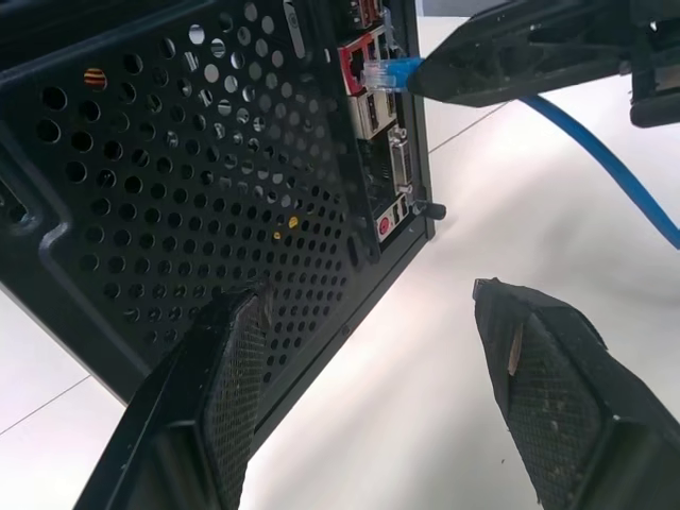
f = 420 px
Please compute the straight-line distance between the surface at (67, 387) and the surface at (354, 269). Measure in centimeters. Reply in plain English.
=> A straight line from the surface at (67, 387) to the surface at (354, 269) would be 18.5 cm long.
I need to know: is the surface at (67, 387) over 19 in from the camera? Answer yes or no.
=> No.
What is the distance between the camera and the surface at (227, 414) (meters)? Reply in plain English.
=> In this image, the depth of the surface at (227, 414) is roughly 0.069 m.
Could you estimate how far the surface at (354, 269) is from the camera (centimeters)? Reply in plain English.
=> The camera is separated from the surface at (354, 269) by 21.4 cm.
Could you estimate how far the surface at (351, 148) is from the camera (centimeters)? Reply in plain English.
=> The camera is separated from the surface at (351, 148) by 18.4 cm.
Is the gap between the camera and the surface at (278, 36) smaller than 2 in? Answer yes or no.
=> No.
